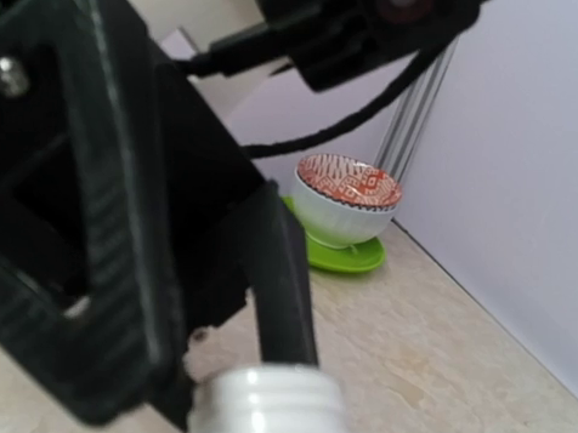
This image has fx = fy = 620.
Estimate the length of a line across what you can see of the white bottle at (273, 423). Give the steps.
True size ≈ 2.4 cm
Opposite edges: (190, 423), (345, 423)
Size in the image = 345 - 190 = 155 px
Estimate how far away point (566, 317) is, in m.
0.61
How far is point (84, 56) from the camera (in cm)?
9.8
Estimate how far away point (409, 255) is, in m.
0.73
